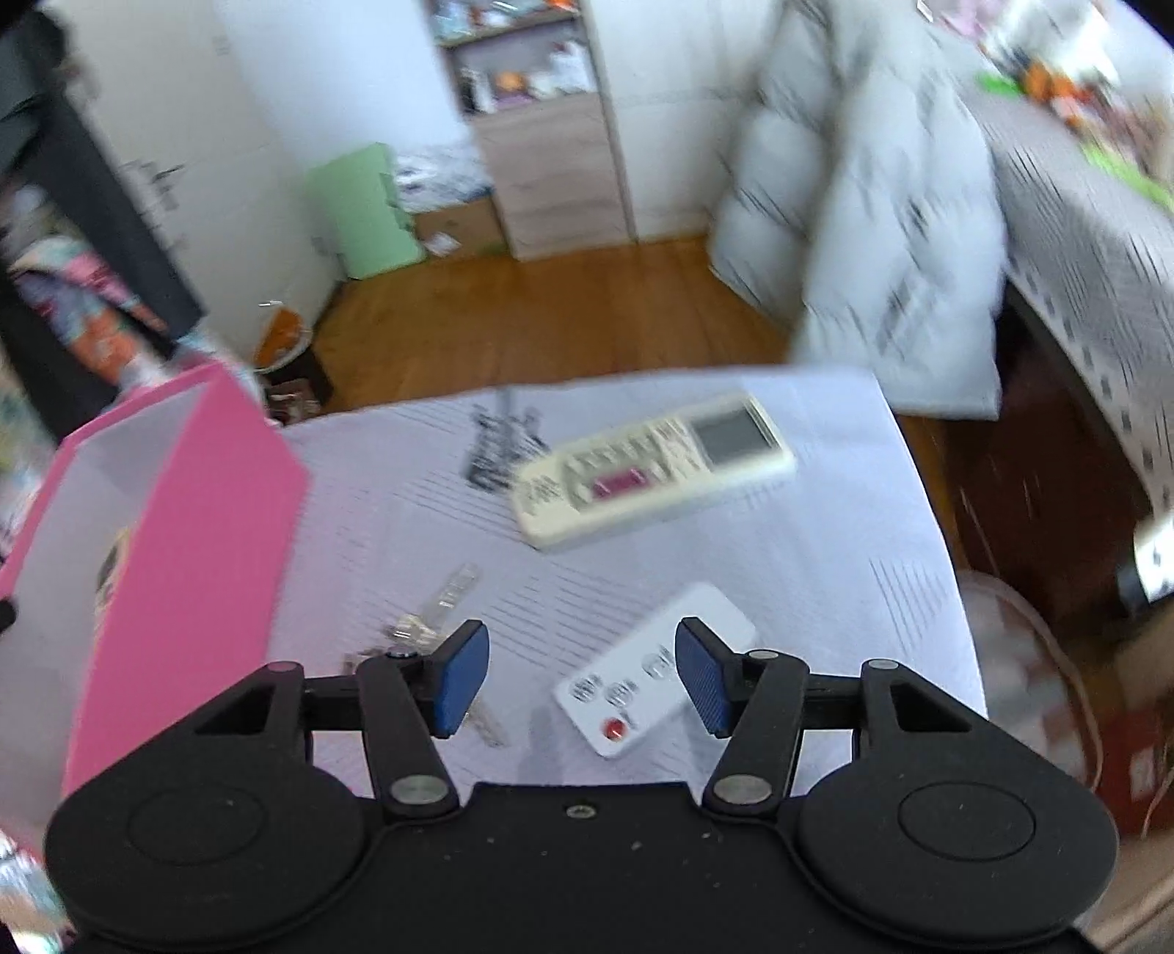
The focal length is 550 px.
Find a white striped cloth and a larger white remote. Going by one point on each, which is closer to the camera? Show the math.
White striped cloth: pixel (808, 558), depth ≈ 23.8 cm
Larger white remote: pixel (654, 470), depth ≈ 27.0 cm
Compare the depths: 23.8 < 27.0
Closer to the camera: white striped cloth
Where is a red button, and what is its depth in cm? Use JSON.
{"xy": [614, 729], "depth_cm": 20.8}
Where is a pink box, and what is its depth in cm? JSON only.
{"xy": [184, 529], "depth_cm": 21.4}
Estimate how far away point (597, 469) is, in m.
0.28
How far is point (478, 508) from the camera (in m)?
0.29
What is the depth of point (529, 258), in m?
1.92
